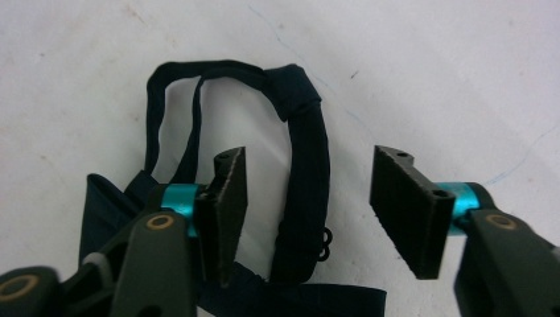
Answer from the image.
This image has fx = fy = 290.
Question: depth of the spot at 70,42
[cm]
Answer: I'd say 12.3 centimeters.

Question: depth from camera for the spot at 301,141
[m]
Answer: Close to 0.110 meters.

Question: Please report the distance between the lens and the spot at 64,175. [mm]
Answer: It's roughly 118 millimeters from the lens.

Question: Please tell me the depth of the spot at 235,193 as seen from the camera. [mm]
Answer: It's about 82 millimeters away.

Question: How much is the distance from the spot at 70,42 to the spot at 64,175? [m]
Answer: 0.057 meters

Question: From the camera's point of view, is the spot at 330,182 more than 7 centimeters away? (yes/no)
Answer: Yes.

